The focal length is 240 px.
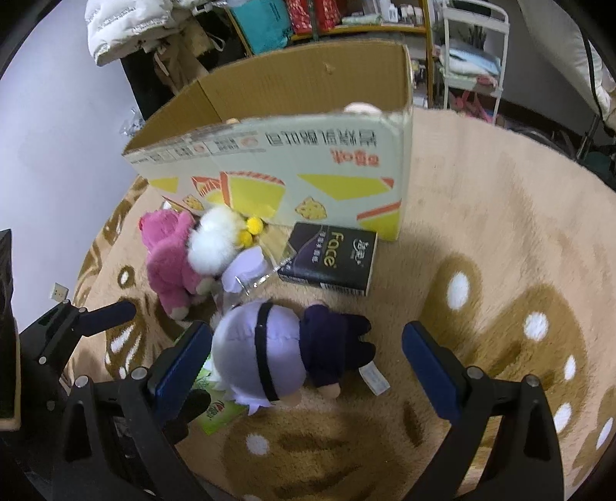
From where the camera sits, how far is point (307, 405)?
0.15 meters

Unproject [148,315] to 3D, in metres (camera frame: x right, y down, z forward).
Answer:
(-0.177, 0.066, 0.218)

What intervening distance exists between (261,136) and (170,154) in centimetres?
8.6

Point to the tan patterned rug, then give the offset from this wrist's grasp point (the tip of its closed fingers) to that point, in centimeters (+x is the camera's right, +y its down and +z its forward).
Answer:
(481, 250), offset (14.0, -4.1, 2.5)

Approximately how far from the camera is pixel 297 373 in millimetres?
128

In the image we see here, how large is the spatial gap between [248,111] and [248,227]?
166mm

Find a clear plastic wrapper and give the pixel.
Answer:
[265, 266]

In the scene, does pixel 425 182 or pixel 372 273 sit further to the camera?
pixel 425 182

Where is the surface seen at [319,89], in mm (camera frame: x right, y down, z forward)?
(13, -174, 206)

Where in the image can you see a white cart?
(469, 46)

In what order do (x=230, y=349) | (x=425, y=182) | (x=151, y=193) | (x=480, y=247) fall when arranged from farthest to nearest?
(x=151, y=193) > (x=425, y=182) > (x=480, y=247) > (x=230, y=349)

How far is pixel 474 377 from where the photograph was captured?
61mm

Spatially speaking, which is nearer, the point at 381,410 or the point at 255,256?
the point at 381,410

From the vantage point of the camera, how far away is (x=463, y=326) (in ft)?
0.45

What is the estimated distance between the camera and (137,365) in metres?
0.20

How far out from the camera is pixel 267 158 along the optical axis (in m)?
0.13

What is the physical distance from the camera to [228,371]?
0.419 ft

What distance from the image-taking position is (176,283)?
193mm

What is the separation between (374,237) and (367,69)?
16.4cm

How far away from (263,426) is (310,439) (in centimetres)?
3.9
